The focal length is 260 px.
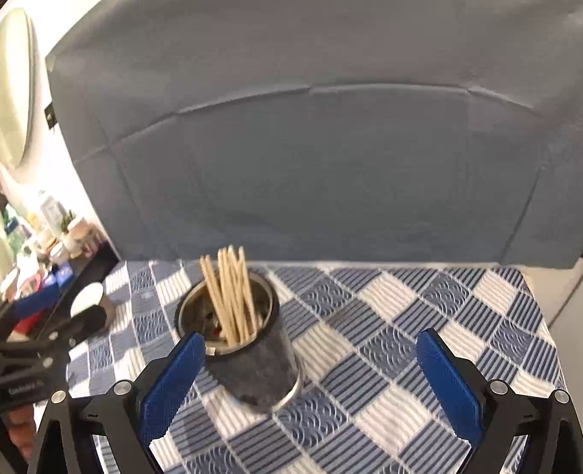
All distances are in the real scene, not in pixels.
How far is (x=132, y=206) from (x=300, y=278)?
1.292ft

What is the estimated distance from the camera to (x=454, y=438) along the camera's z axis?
0.203 m

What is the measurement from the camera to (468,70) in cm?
23.1

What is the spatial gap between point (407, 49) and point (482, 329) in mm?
419

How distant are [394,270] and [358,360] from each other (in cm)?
18.8

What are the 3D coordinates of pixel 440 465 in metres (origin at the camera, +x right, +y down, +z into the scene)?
(0.173, 0.265, 0.181)

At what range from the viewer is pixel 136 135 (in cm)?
38.9

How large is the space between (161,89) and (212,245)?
12.45 inches

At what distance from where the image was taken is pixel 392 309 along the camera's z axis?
388mm

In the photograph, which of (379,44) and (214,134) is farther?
(214,134)

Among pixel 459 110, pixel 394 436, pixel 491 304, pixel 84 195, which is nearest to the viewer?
pixel 394 436

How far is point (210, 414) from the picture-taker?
0.289 metres

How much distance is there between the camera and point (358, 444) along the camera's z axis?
9.19 inches

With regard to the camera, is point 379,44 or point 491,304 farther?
point 491,304

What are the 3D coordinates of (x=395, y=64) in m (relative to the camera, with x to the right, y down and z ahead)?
(0.124, -0.219, 0.259)

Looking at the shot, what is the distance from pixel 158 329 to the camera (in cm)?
42.4

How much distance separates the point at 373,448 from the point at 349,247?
325 millimetres

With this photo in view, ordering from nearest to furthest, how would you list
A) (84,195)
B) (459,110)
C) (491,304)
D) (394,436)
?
(394,436) → (459,110) → (491,304) → (84,195)

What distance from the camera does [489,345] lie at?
11.47 inches

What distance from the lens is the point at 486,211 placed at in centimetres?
34.4

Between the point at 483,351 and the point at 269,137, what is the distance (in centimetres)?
45.0

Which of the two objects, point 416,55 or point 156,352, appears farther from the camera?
point 156,352

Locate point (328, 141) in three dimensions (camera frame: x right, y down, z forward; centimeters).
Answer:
(5.0, -13.3, 34.6)
